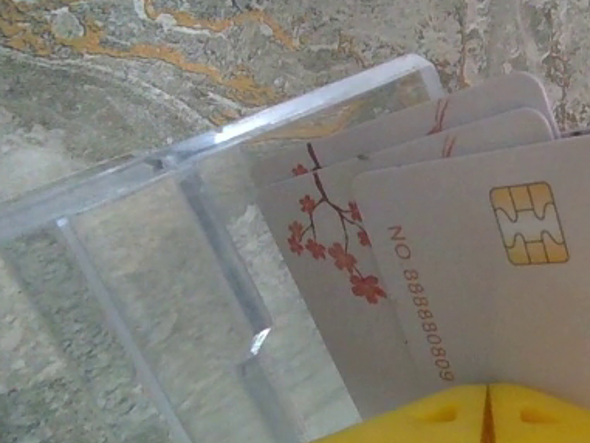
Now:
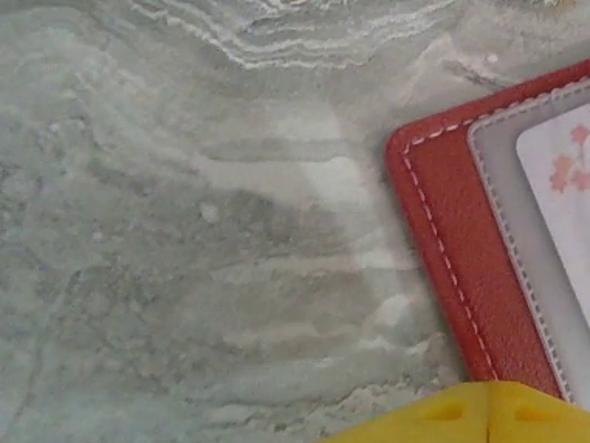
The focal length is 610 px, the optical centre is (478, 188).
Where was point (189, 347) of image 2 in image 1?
out of view
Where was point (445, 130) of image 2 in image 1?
moved
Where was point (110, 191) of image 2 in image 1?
out of view
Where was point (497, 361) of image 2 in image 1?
moved
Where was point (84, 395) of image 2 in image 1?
out of view
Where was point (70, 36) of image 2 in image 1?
out of view
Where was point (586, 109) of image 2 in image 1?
moved
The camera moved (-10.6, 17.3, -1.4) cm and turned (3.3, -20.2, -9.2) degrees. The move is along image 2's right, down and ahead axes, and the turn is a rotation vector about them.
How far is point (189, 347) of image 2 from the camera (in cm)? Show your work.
In image 1: out of view, so can't triangulate
Depth by eye ~ 8.9 cm
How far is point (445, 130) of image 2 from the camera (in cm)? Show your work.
In image 1: it moved, so can't triangulate
Depth by eye ~ 10.0 cm
